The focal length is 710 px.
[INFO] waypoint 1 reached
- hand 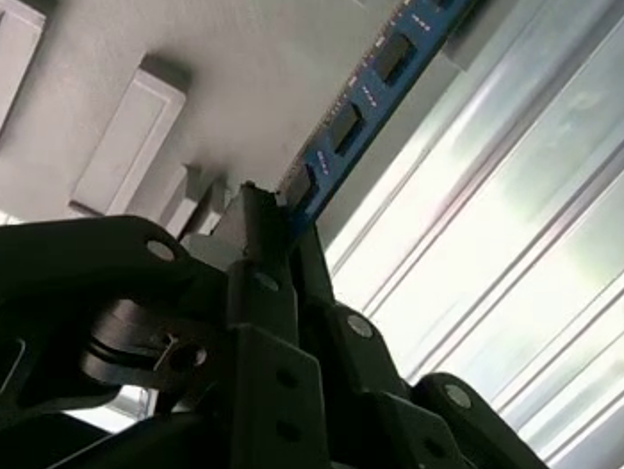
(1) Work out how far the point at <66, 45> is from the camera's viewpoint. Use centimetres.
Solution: 21.8 cm
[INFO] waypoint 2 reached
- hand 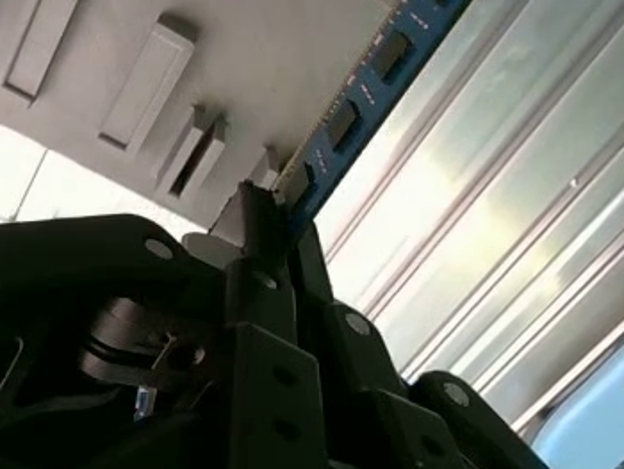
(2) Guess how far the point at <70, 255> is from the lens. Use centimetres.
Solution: 10.0 cm
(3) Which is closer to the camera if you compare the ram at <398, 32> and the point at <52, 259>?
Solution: the point at <52, 259>
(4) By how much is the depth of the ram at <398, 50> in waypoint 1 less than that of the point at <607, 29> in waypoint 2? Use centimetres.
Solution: 16.1 cm
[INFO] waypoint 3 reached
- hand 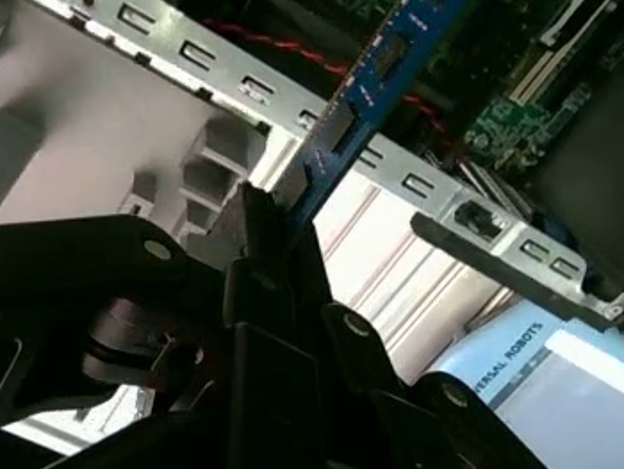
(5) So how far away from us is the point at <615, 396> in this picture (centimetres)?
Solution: 50.6 cm
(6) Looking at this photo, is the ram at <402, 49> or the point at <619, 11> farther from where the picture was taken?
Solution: the point at <619, 11>
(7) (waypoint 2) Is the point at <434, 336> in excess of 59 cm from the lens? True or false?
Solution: false
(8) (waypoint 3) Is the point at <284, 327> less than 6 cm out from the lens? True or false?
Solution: false
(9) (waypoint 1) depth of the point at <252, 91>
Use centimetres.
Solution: 23.2 cm
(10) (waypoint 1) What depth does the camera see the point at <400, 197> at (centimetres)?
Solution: 26.3 cm
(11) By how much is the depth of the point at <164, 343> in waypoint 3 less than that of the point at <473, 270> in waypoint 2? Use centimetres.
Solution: 25.0 cm
